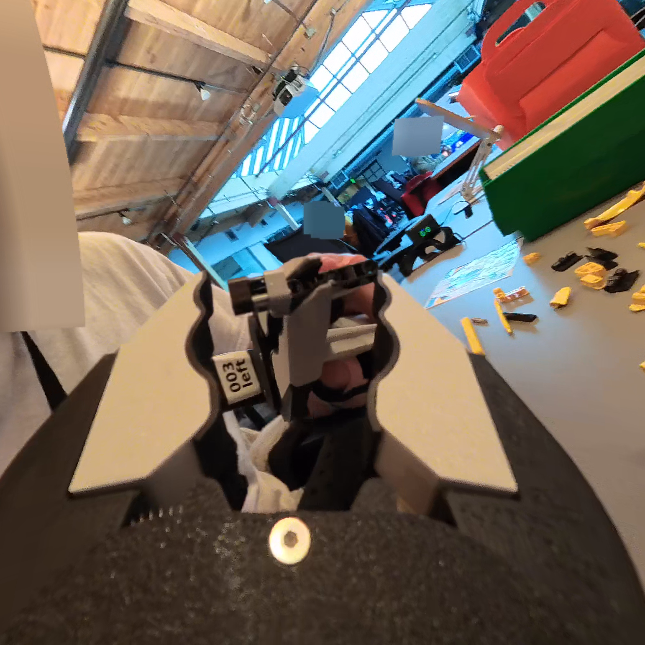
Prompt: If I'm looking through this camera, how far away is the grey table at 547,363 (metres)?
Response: Approximately 0.273 metres

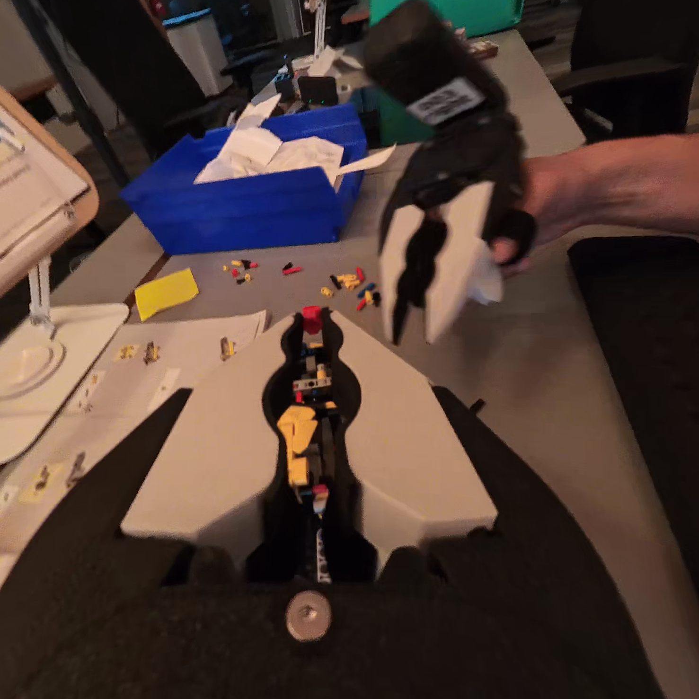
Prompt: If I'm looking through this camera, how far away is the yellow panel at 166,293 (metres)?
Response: Approximately 0.476 metres

